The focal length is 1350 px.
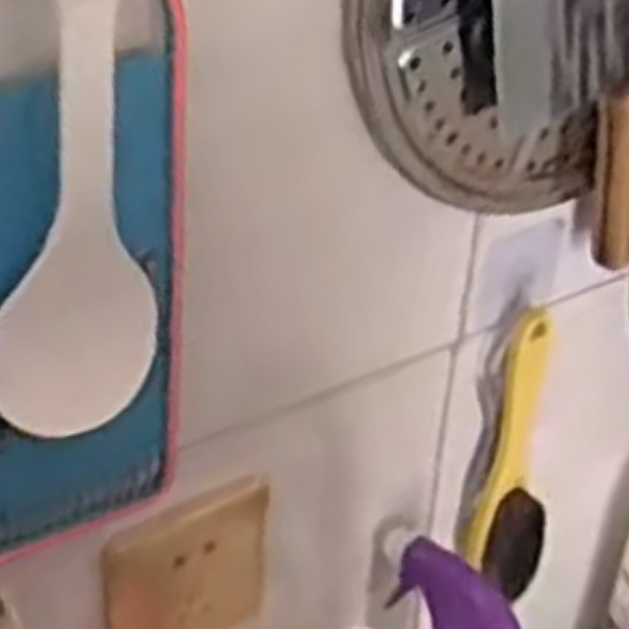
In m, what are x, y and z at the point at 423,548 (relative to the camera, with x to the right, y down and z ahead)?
(0.060, 0.125, 0.745)

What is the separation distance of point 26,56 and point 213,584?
31.7 cm

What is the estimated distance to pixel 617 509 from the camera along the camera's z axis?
0.911m

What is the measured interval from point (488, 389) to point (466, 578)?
0.100 m

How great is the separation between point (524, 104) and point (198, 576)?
279 mm

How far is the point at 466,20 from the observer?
0.593 metres

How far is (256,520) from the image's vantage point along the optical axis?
67.9cm

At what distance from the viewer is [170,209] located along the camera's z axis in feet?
1.761

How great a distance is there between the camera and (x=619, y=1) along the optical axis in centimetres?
62.9

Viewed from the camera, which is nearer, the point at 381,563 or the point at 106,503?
the point at 106,503

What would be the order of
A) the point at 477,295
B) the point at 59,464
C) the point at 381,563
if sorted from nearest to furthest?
the point at 59,464, the point at 477,295, the point at 381,563

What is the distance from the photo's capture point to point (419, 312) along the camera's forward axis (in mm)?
694

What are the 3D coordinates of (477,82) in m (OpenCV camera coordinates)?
(0.075, -0.106, 0.611)

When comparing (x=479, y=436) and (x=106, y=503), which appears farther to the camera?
(x=479, y=436)

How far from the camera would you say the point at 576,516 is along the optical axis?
92.1 centimetres

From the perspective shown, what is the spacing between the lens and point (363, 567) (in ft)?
2.499

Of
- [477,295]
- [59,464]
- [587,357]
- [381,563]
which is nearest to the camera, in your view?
[59,464]

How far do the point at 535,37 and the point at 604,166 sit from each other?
0.107 meters

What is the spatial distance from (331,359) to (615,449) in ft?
0.956

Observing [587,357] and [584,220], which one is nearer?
[584,220]

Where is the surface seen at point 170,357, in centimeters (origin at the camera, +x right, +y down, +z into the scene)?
(-5.9, 1.7, 57.5)

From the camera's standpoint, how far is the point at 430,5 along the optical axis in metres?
0.572

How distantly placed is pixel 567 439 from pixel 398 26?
420mm
